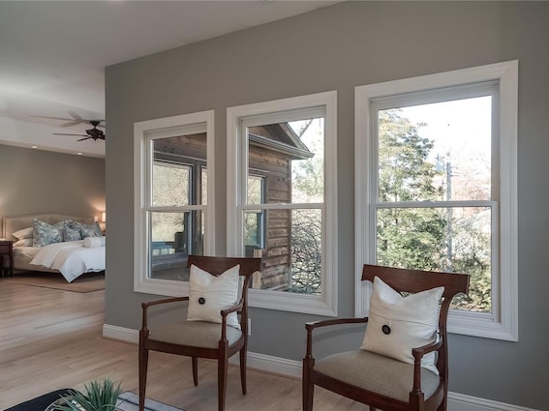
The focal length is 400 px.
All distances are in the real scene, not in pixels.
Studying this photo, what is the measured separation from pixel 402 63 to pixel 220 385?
87.8 inches

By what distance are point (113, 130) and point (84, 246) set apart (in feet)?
14.7

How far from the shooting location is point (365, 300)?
8.73ft

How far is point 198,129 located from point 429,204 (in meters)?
1.96

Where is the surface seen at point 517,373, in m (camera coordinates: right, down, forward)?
(1.34, 0.93, 2.26)

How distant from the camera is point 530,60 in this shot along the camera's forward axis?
224 centimetres

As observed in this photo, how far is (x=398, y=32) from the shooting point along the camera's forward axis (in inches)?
102

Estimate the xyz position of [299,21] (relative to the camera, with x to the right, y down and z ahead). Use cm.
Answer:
(18, -133, 292)

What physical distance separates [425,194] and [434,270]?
0.48 metres

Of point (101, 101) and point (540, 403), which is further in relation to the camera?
point (101, 101)

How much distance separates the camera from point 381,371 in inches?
71.0

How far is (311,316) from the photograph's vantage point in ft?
9.36

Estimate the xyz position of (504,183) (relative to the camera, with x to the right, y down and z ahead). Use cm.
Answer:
(128, -12, 228)

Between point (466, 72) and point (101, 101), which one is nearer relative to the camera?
point (466, 72)

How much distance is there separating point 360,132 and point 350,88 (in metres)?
0.31

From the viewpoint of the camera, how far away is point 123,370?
3.00m

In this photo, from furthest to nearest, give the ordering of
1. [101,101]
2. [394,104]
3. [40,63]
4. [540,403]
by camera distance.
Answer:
[101,101], [40,63], [394,104], [540,403]

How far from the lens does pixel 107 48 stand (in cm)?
349

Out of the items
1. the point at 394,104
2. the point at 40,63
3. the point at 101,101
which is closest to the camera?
the point at 394,104

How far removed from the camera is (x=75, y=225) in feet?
27.2

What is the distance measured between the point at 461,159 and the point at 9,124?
7.65 m

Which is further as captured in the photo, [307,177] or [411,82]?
[307,177]

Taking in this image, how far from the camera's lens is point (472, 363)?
7.78 ft
